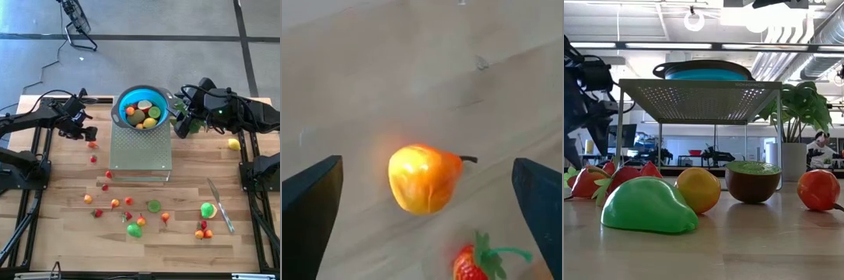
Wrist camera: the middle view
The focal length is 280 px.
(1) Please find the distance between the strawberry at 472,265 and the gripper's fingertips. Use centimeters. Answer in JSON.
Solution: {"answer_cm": 7.9}
